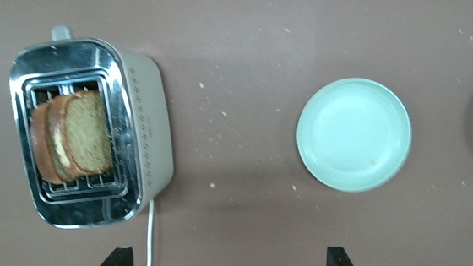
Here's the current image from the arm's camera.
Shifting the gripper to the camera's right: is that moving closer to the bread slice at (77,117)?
No.

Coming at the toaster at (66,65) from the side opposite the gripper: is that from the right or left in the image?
Left.

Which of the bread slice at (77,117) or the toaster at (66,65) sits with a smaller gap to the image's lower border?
The bread slice.

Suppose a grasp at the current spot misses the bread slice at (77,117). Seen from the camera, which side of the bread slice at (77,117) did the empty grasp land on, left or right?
Right.

